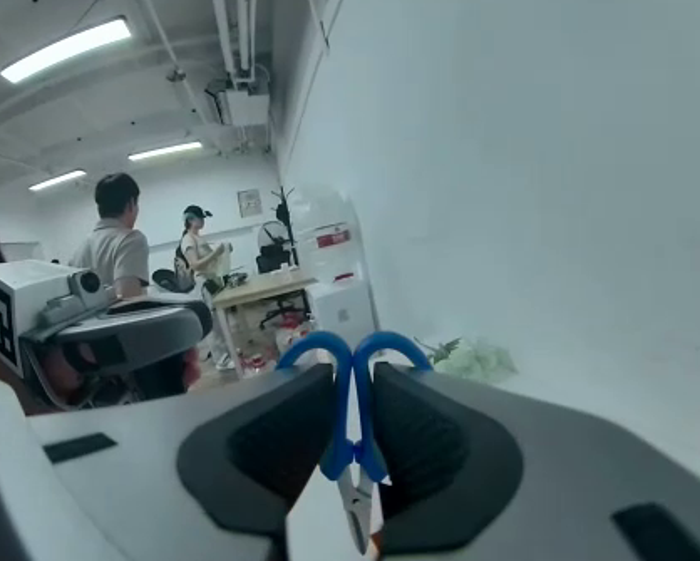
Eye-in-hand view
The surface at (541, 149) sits 32.5 cm from the camera.
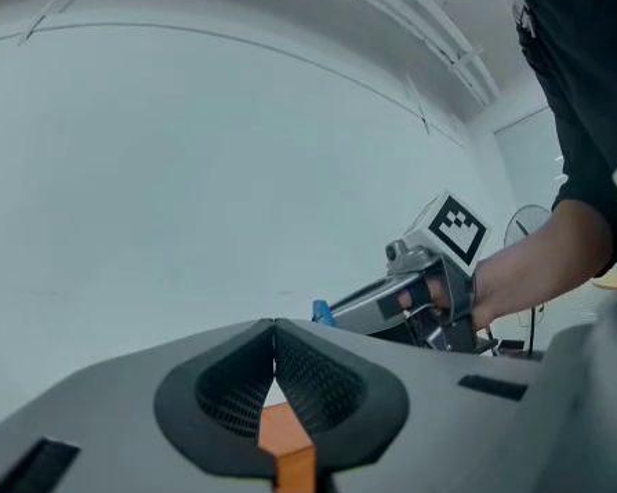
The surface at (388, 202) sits 94.6 cm from the camera.
